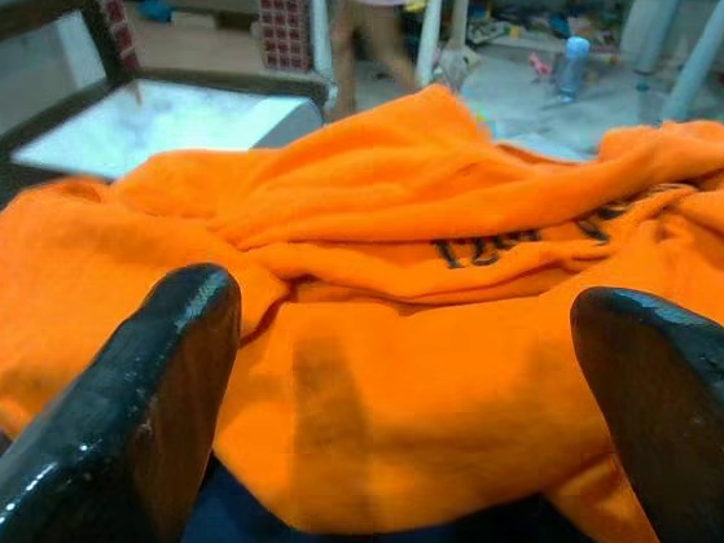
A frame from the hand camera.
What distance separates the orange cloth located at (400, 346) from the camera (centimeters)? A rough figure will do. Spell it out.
fifteen centimetres
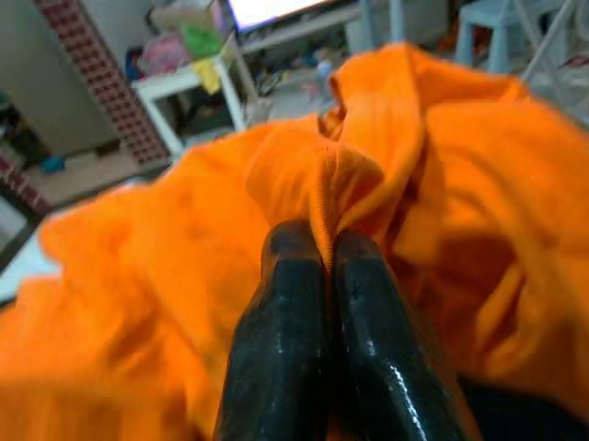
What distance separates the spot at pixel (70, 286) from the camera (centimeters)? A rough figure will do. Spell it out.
twelve centimetres
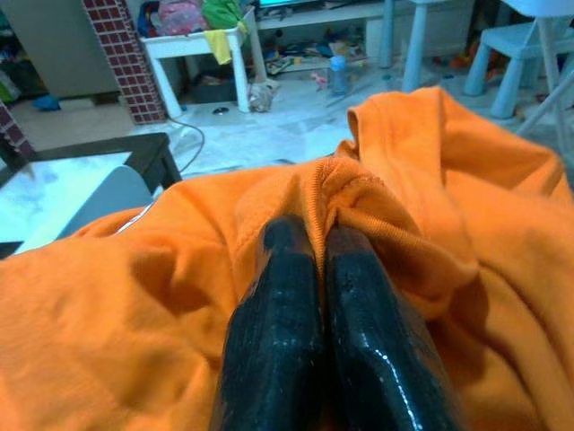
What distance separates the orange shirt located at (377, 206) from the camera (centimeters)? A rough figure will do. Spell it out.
nine centimetres
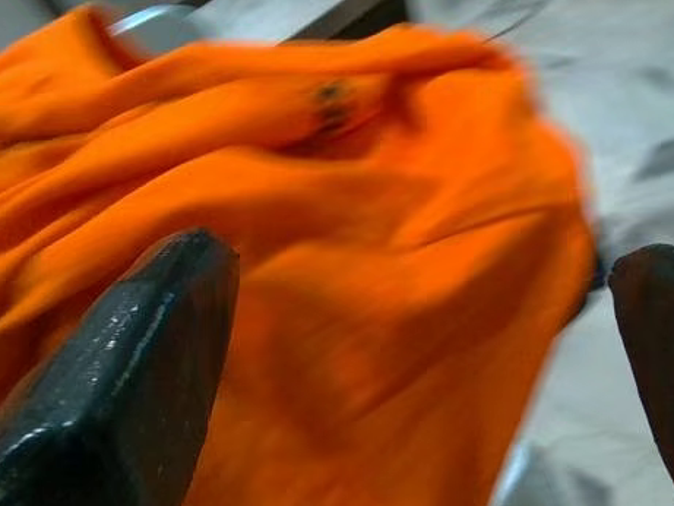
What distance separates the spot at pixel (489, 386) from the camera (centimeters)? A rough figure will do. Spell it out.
eighteen centimetres
